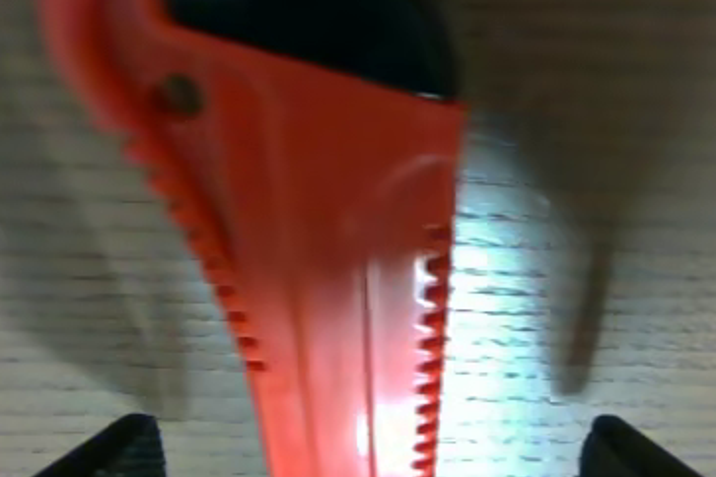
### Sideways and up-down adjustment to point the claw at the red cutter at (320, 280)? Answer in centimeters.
0.4 cm left, 3.6 cm up

